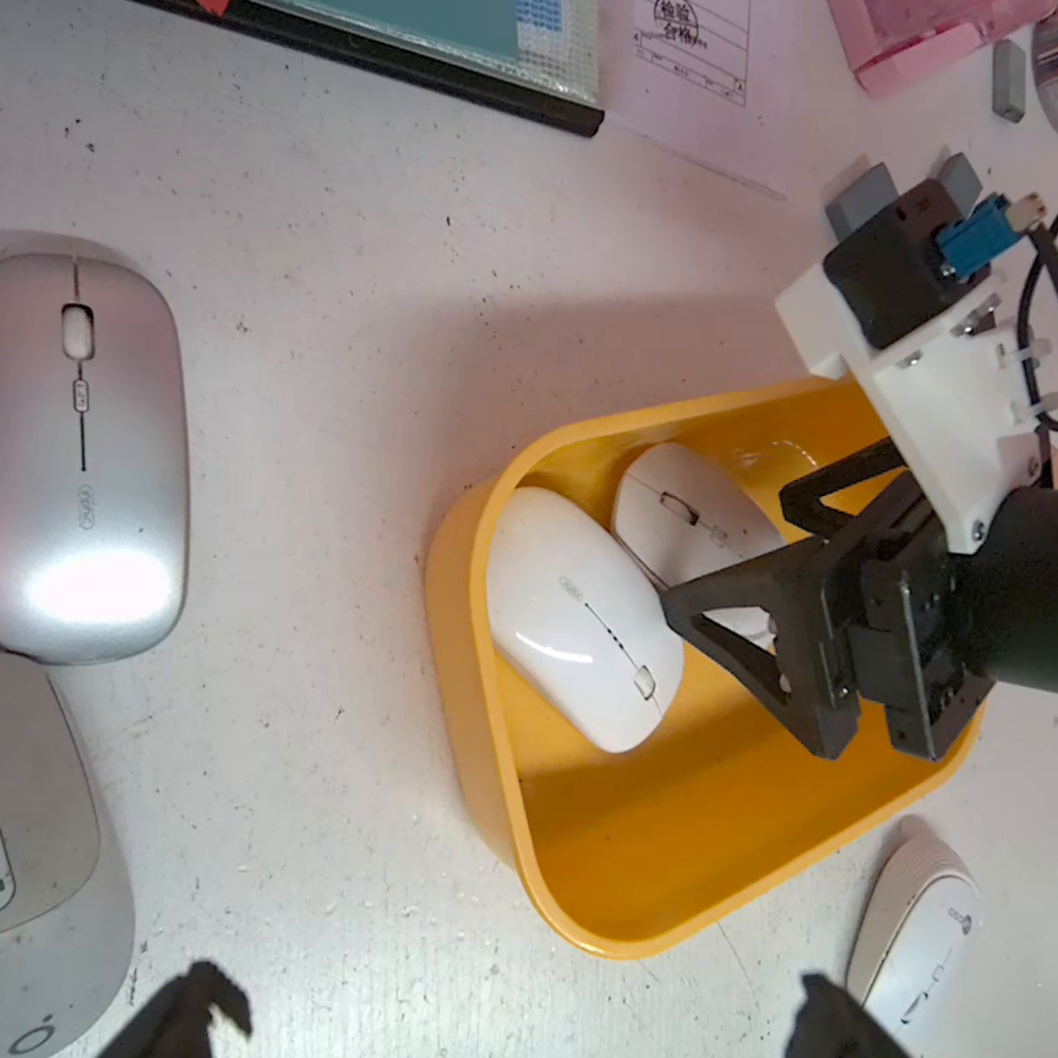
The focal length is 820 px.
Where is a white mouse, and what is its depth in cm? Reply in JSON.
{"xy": [589, 642], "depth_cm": 29.8}
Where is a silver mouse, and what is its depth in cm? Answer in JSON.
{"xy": [75, 386], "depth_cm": 23.0}
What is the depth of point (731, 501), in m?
0.340
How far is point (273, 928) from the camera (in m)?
0.274
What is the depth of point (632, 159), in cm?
35.3
